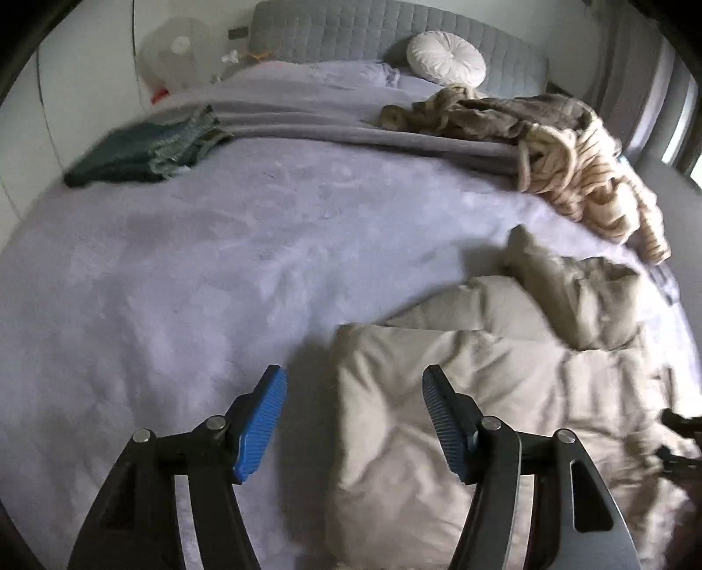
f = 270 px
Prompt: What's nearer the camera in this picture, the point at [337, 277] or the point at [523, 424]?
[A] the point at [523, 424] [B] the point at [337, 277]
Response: A

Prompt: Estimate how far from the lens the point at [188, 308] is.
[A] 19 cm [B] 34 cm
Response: A

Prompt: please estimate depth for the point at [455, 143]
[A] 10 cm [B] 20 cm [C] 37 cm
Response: C

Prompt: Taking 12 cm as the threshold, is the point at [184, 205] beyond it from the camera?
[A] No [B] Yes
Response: B

